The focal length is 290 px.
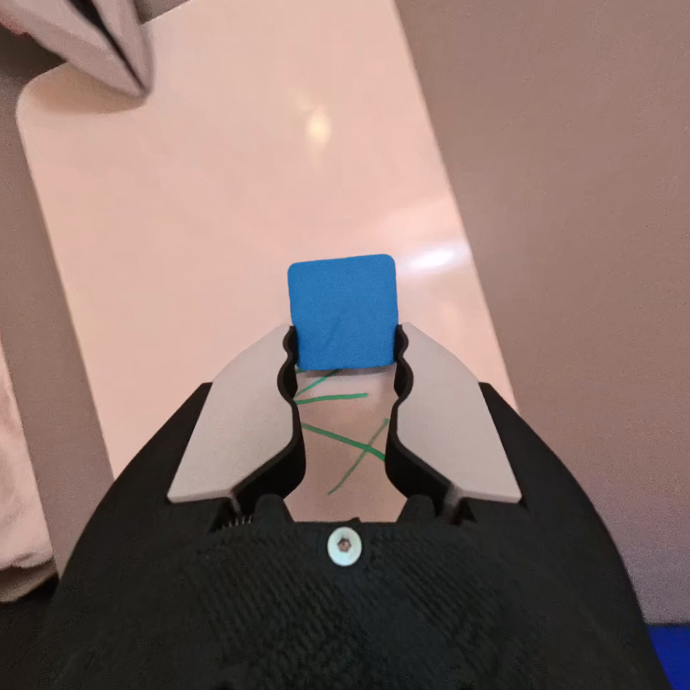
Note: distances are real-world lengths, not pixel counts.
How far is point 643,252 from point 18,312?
0.351 m

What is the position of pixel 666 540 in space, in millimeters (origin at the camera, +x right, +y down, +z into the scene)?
(149, 90, 134)

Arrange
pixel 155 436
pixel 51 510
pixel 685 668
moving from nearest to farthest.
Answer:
pixel 155 436, pixel 685 668, pixel 51 510

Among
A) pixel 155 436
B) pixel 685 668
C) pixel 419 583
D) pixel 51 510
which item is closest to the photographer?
pixel 419 583

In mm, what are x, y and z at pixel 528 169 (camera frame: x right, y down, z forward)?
(89, -85, 141)

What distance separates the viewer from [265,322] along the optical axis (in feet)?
0.526

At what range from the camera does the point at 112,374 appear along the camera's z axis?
0.174 meters

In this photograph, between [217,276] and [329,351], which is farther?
[217,276]

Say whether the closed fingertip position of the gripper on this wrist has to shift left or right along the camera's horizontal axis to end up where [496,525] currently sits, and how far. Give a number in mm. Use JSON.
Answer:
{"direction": "right", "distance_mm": 29}

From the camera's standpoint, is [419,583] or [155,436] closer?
[419,583]

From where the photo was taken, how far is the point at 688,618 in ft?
0.435

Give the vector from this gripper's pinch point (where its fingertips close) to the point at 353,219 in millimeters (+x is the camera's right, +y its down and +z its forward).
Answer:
(4, -59, 8)

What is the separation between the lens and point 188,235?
0.166m

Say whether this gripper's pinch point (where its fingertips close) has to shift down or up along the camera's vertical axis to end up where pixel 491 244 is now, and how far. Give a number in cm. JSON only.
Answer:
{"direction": "up", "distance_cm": 4.2}

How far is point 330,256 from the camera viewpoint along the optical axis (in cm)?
15.5

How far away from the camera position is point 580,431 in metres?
0.139

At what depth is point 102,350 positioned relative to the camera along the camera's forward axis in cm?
17.5

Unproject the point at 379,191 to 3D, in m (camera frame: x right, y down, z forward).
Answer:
(0.018, -0.080, 0.150)

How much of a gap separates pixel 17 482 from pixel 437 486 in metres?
0.359

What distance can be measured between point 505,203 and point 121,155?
21.7 centimetres

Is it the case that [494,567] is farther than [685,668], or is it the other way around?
[685,668]

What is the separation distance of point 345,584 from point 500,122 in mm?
191

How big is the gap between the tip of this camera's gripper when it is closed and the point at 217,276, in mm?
81

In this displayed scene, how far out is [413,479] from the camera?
0.070 m

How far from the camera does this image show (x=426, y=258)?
0.485 feet

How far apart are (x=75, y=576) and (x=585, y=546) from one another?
0.091 meters

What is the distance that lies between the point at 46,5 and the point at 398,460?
23.7 centimetres
